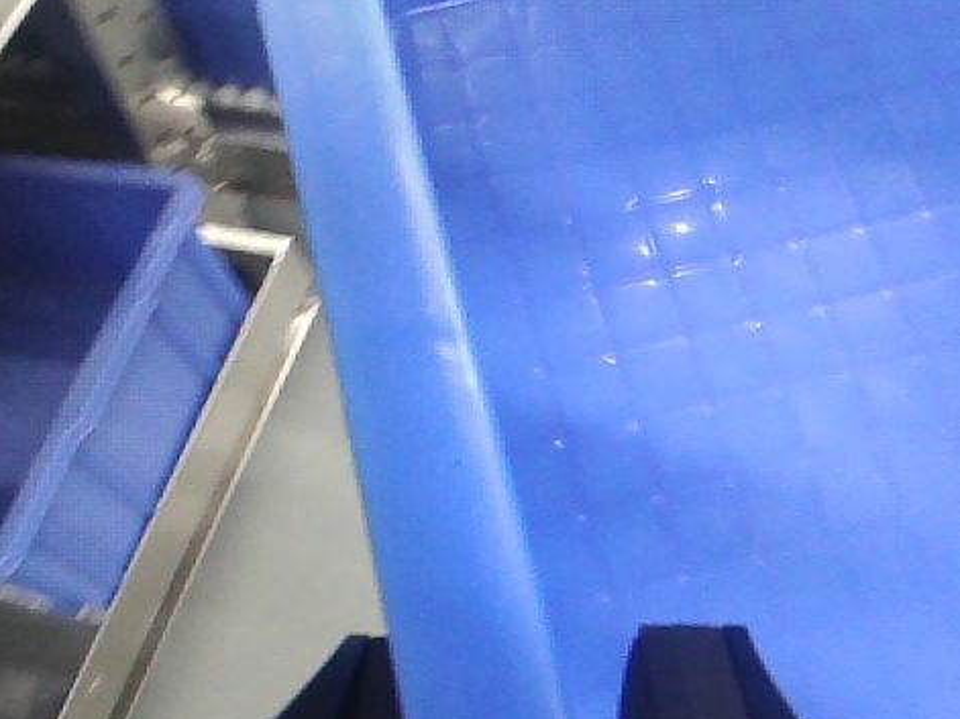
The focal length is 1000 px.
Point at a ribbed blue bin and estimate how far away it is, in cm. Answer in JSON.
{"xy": [68, 310], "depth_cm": 105.9}
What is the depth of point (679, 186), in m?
0.297
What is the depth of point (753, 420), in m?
0.274
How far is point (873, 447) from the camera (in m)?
0.271
